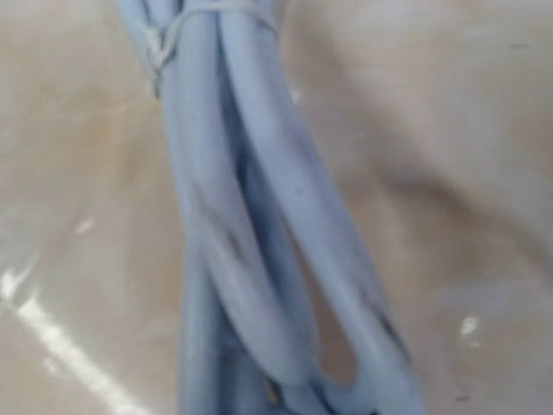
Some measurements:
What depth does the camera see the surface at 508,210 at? 11.5 centimeters
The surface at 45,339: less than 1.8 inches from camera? No
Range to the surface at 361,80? 11.6 centimeters
